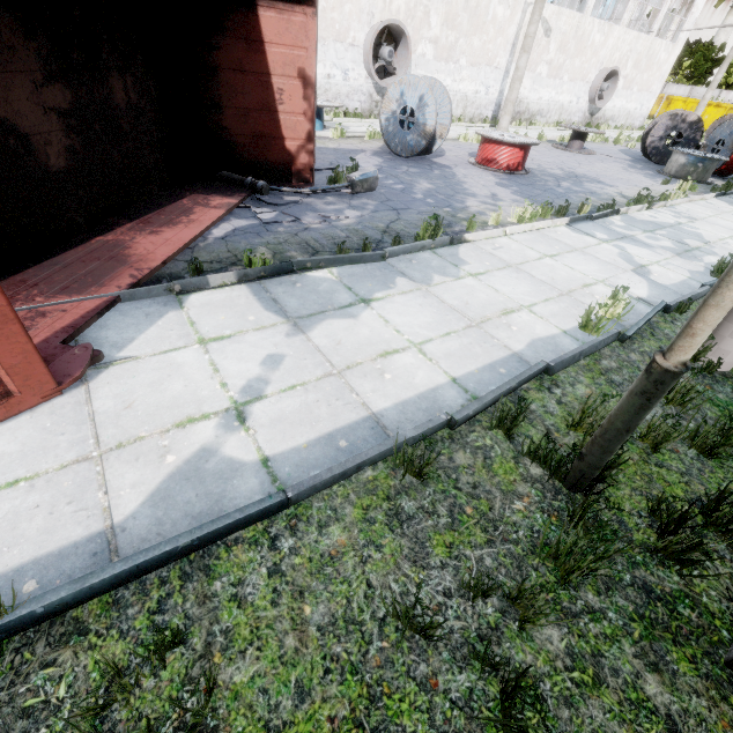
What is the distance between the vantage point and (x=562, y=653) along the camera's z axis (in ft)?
6.78

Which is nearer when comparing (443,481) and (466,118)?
(443,481)

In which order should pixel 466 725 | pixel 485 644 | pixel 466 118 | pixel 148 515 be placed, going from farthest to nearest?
1. pixel 466 118
2. pixel 148 515
3. pixel 485 644
4. pixel 466 725

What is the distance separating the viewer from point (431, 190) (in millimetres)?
9215

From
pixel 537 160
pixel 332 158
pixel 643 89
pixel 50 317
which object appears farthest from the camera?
pixel 643 89

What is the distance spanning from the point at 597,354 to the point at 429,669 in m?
3.88

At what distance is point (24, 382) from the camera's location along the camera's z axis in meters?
2.69

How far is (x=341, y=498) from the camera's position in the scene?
2629 millimetres

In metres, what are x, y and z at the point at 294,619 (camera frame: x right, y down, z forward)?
(-0.40, 1.40, 2.05)

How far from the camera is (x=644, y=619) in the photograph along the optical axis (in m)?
2.25

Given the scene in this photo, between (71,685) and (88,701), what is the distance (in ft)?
0.40

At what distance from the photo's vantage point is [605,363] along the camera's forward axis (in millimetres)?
4290

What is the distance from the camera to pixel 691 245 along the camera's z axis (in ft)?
26.5

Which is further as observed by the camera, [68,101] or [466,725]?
[68,101]

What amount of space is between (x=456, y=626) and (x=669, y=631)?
1317 millimetres

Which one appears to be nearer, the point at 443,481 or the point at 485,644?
the point at 485,644

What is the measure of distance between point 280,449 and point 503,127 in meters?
18.7

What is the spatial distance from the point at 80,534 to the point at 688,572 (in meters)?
3.95

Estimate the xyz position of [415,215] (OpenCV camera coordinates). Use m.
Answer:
(1.00, -3.09, 7.58)

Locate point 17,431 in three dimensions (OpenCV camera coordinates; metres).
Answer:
(-2.58, 0.48, 2.75)

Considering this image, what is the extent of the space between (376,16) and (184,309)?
57.6ft

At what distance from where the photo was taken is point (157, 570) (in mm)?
2158

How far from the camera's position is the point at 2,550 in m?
2.14
